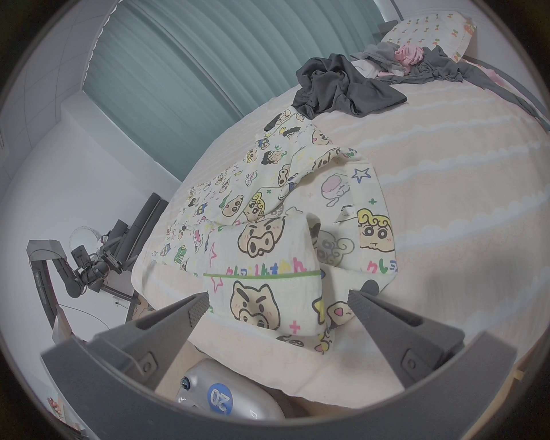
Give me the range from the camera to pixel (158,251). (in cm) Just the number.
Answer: 40.1
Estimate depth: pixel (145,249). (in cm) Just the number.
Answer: 63.9
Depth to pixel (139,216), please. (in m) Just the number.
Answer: 1.673
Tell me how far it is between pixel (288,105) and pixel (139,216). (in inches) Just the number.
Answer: 92.6
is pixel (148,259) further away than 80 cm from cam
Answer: No.
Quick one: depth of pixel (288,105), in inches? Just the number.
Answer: 21.3
